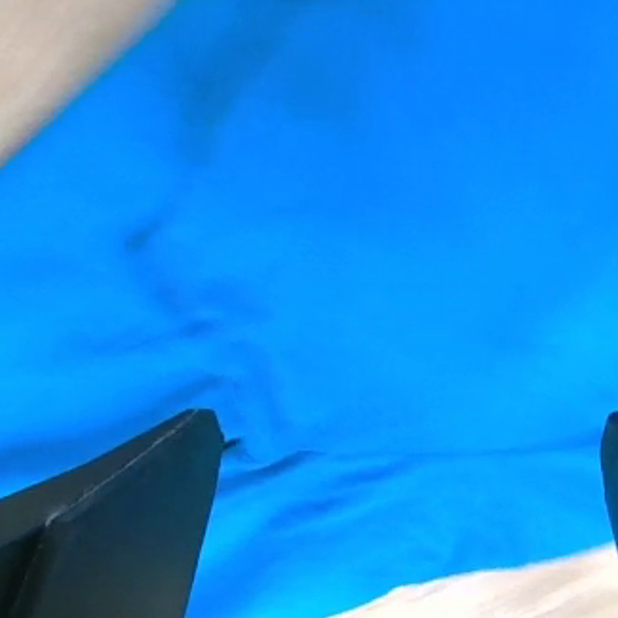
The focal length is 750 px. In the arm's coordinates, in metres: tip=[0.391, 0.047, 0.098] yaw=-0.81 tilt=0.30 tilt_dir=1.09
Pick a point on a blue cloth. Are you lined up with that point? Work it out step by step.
Blue cloth: at (491, 168)
Spot straight below the gripper: (437, 262)
Gap right in the image: about 0.013 m
Gap up in the image: about 0.029 m
Image right, in the arm's axes = (cos(yaw), sin(yaw)) = (cos(-0.81), sin(-0.81)) = (0.689, -0.724)
Image up, in the arm's axes = (-sin(yaw), cos(yaw)) = (0.724, 0.689)
Move = gap right * image right + gap up * image up = 0.013 * (0.689, -0.724) + 0.029 * (0.724, 0.689) = (0.030, 0.011) m
New position = tip + move = (0.391, 0.047) + (0.030, 0.011) = (0.421, 0.058) m
Length of the move = sqrt(0.030^2 + 0.011^2) = 0.032 m
Lined up (within 0.02 m)? 0.032 >= 0.02, so no
